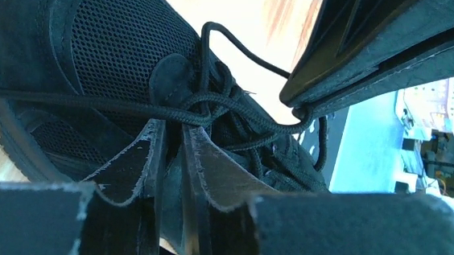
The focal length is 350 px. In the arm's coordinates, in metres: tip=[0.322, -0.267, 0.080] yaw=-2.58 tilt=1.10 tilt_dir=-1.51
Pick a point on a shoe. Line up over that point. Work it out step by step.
Shoe: pixel (88, 43)
Spot straight below the gripper: (87, 107)
Error right in the picture ~ -0.037 m
Error up in the picture ~ 0.030 m
Picture right, in the arm's axes = (cos(yaw), sin(yaw)) = (cos(-2.58), sin(-2.58)) = (-0.846, -0.533)
Picture up, in the arm's axes = (-sin(yaw), cos(yaw)) = (0.533, -0.846)
Move = error right * picture right + error up * picture up = -0.037 * (-0.846, -0.533) + 0.030 * (0.533, -0.846) = (0.047, -0.006) m
Goal = tip + move = (0.322, -0.267) + (0.047, -0.006) = (0.369, -0.273) m
Length of the move = sqrt(0.047**2 + (-0.006)**2) = 0.047 m
Already lined up (within 0.02 m)? 0.047 >= 0.02, so no
